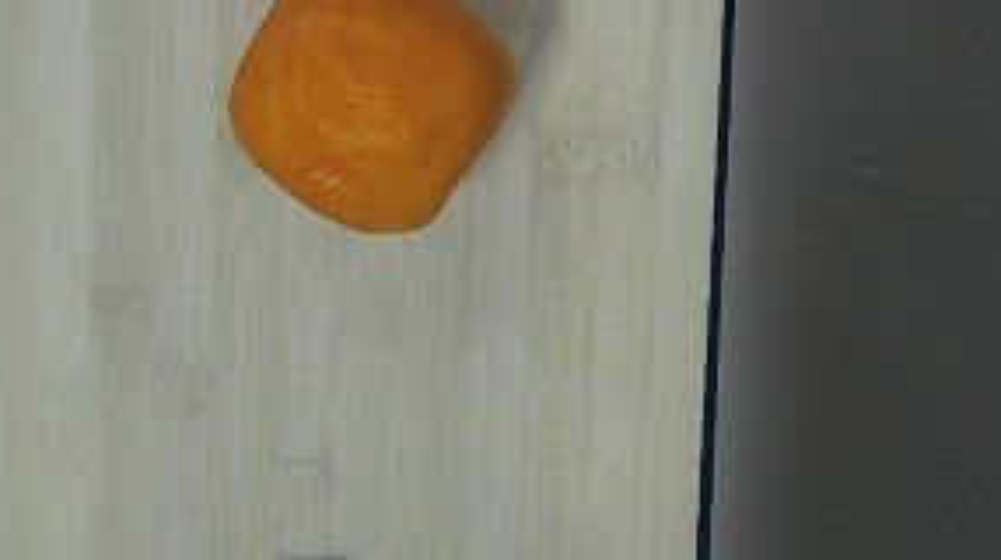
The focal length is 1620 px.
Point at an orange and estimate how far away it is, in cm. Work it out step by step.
Pixel: (372, 96)
Edges: (261, 21), (473, 163)
Apparent span = sqrt((473 - 261)^2 + (163 - 21)^2) = 255 px
Real span ≈ 6.9 cm
Depth = focal length * real span / apparent span = 1620 * 6.9 / 255 = 43.8 cm
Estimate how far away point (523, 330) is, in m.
0.501
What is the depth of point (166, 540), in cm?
51.1
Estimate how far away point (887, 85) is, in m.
0.499
